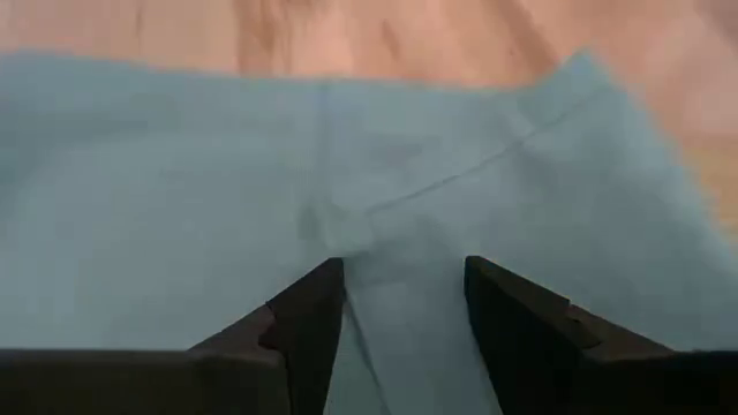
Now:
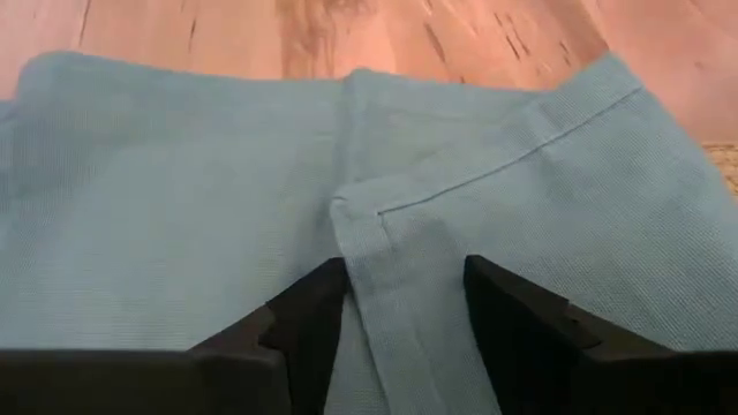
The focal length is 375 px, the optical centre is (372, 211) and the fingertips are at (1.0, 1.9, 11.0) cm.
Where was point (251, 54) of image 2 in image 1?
[206, 47]
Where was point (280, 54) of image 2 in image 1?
[235, 45]
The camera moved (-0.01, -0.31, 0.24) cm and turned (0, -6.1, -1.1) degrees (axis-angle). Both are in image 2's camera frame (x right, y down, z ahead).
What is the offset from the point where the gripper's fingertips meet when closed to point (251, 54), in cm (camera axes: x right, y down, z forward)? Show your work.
In image 1: (206, 47)
Lens distortion: small
With the camera's turn undone = (206, 47) rotated by (0, 6.1, 1.1) degrees = (255, 51)
Shift in x = 255 − 251 = 4 px, too small to triangulate
Depth ≈ 14.6 cm
Right of the camera = (x − centre x) × depth ÷ focal length = (251 − 372) × 14.6 ÷ 375 = -4.7 cm
Down from the camera = (y − centre y) × depth ÷ focal length = (54 − 211) × 14.6 ÷ 375 = -6.1 cm
From the fingertips = (right, down, depth) − fingertips = (-4.7, -6.1, 14.6) − (1.0, 1.9, 11.0) = (-5.7, -8.0, 3.6) cm
Between the fingers? no
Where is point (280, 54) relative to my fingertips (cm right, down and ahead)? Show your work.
In image 1: (235, 45)
Lens distortion: small
With the camera's turn undone = (235, 45) rotated by (0, 6.1, 1.1) degrees = (282, 48)
Shift in y = 48 − 54 = -6 px, too small to triangulate
Depth ≈ 14.6 cm
Right of the camera = (x − centre x) × depth ÷ focal length = (280 − 372) × 14.6 ÷ 375 = -3.6 cm
Down from the camera = (y − centre y) × depth ÷ focal length = (54 − 211) × 14.6 ÷ 375 = -6.1 cm
From the fingertips = (right, down, depth) − fingertips = (-3.6, -6.1, 14.6) − (1.0, 1.9, 11.0) = (-4.6, -8.0, 3.6) cm
Between the fingers? no
